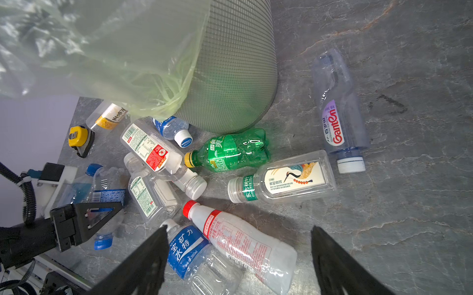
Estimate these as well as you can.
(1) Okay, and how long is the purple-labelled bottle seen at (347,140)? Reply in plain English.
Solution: Around 17.9 centimetres long.
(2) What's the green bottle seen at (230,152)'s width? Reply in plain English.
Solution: Close to 5.7 centimetres.
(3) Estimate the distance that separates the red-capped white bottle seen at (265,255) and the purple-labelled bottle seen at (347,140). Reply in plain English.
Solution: My estimate is 18.3 centimetres.
